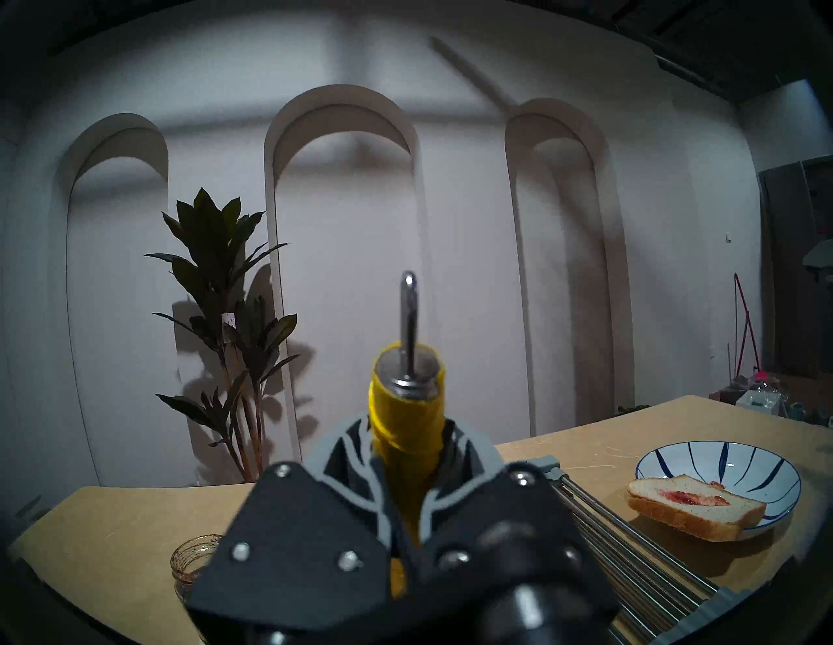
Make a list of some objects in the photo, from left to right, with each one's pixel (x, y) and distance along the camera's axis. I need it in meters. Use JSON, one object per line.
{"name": "glass jar", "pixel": [187, 561], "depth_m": 0.185}
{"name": "green potted plant", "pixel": [246, 344], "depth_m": 1.377}

